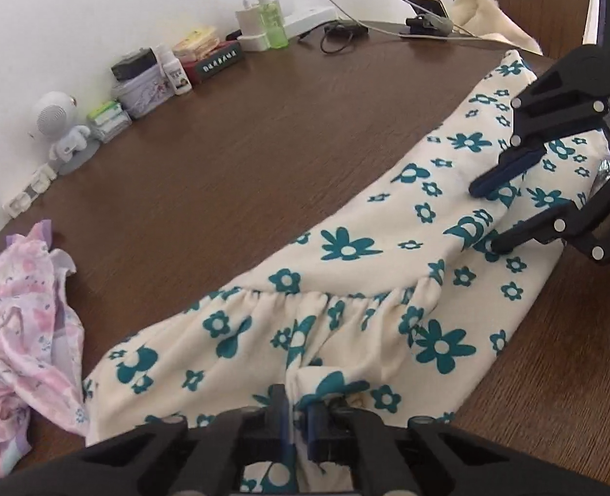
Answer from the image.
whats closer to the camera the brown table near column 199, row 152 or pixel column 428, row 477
pixel column 428, row 477
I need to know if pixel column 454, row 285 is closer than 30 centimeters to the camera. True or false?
true
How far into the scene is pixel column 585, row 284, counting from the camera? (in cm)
about 18.1 centimeters
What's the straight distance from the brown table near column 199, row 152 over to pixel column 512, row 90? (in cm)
about 32.8 centimeters
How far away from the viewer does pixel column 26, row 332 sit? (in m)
about 0.210 meters
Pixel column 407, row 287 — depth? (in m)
about 0.160 meters
